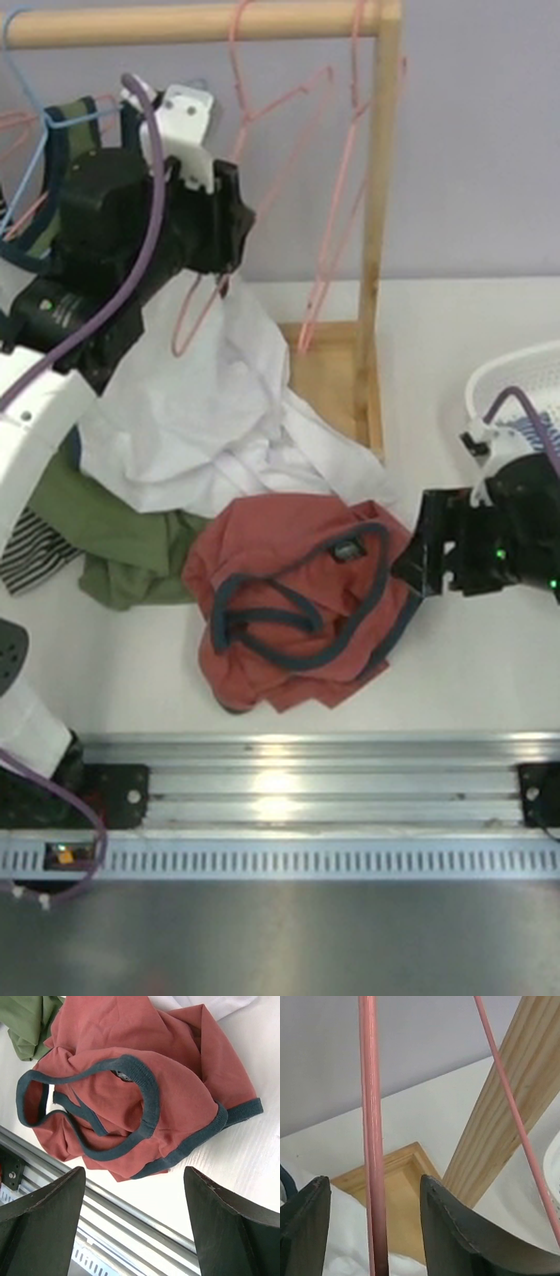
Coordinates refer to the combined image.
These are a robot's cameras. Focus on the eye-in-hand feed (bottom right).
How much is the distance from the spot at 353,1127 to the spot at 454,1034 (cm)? 23.4 centimetres
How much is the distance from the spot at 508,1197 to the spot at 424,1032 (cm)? 29.2 centimetres
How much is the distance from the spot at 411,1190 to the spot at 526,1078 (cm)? 35.7 centimetres
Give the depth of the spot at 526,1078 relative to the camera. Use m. 0.247 metres
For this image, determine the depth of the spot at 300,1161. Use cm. 57.9 centimetres
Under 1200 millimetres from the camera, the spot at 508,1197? yes
